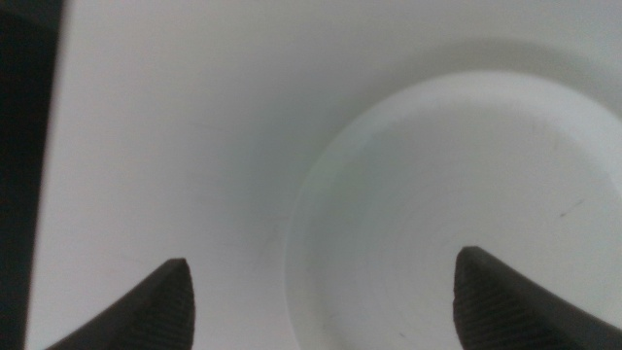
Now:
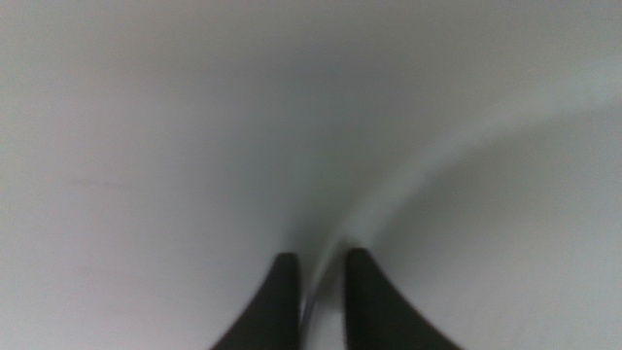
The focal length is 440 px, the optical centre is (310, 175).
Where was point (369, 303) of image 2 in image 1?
on the gripper
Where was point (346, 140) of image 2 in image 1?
[339, 131]
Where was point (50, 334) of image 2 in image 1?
[179, 219]
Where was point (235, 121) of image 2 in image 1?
[288, 118]
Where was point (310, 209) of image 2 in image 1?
[319, 164]
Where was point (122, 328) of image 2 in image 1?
[218, 219]
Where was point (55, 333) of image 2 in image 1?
[183, 219]
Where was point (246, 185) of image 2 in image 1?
[289, 149]
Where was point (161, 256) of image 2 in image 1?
[243, 182]
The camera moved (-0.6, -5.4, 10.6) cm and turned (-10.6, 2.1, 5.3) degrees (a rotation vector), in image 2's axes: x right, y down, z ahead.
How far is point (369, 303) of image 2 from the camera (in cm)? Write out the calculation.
In image 1: it moves with the camera, so can't triangulate
Depth ≈ 8.9 cm
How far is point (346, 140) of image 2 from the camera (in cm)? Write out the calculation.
In image 1: (339, 131)
Lens distortion: small
Corrected for the turn = (339, 131) rotated by (10.6, -2.1, -5.3) degrees = (315, 45)
Parallax in y = 45 − 140 = -95 px
Pixels from centre = 45 − 175 = -130 px
Depth = (focal length × move down − pixels from centre × move ahead) ÷ parallax = (440 × (-5.4) − (-130) × 10.6) ÷ (-95) = (-2376 − (-1378)) ÷ (-95) = -998 ÷ (-95) = 10.5 cm
